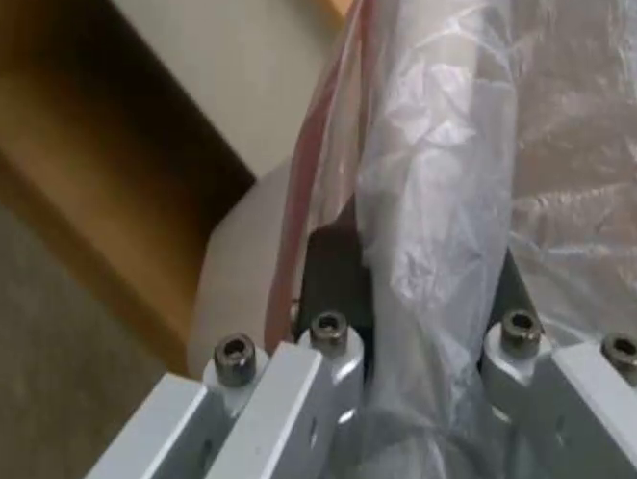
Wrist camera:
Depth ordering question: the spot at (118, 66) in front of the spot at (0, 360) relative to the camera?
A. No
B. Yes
A. No
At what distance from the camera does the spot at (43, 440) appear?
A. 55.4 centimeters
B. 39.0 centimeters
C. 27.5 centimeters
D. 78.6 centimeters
A. 55.4 centimeters
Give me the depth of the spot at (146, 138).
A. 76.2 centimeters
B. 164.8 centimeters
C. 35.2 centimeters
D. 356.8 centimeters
A. 76.2 centimeters
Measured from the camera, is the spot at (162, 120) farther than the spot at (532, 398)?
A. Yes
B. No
A. Yes
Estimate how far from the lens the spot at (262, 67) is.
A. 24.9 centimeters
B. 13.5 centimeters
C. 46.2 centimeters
C. 46.2 centimeters
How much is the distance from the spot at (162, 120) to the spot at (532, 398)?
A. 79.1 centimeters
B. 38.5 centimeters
A. 79.1 centimeters
